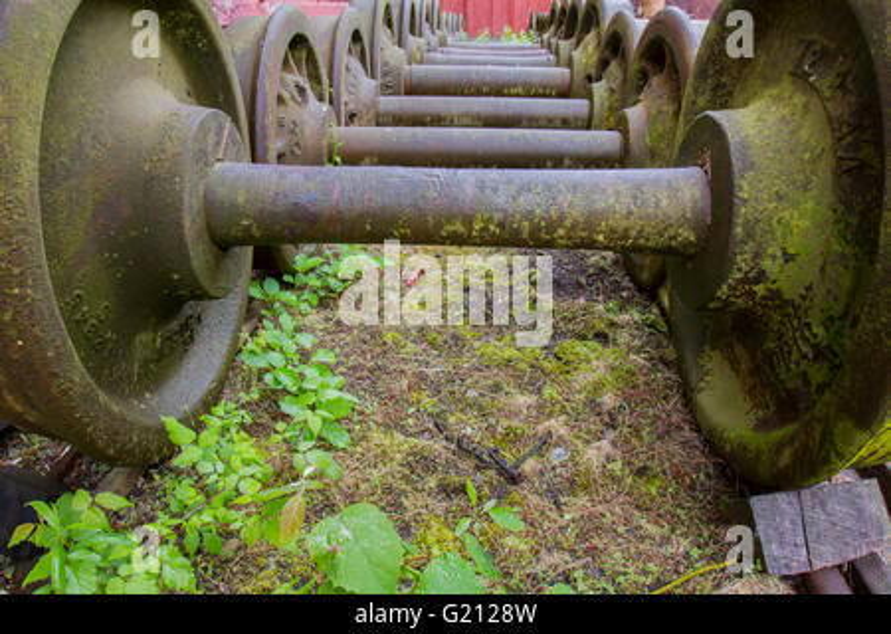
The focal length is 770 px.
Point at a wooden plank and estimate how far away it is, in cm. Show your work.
Pixel: (781, 533)
Edges: (771, 494), (792, 573)
Span in pixels = sqrt((792 - 771)**2 + (573 - 494)**2) = 82 px
True span ~ 13.4 cm
Depth = focal length * true span / span in pixels = 770 * 13.4 / 82 = 125.8 cm
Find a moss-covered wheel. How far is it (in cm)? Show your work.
Pixel: (658, 109)
Edges: (638, 284), (672, 6)
Span in pixels = sqrt((672 - 638)**2 + (284 - 6)**2) = 280 px
True span ~ 76.8 cm
Depth = focal length * true span / span in pixels = 770 * 76.8 / 280 = 211.2 cm
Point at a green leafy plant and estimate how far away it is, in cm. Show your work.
Pixel: (98, 551)
Edges: (18, 528), (195, 581)
Span in pixels = sqrt((195 - 18)**2 + (581 - 528)**2) = 185 px
True span ~ 26.0 cm
Depth = focal length * true span / span in pixels = 770 * 26.0 / 185 = 108.2 cm
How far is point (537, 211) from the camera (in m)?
1.378
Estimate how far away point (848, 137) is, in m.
1.198
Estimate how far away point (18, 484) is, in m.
1.274
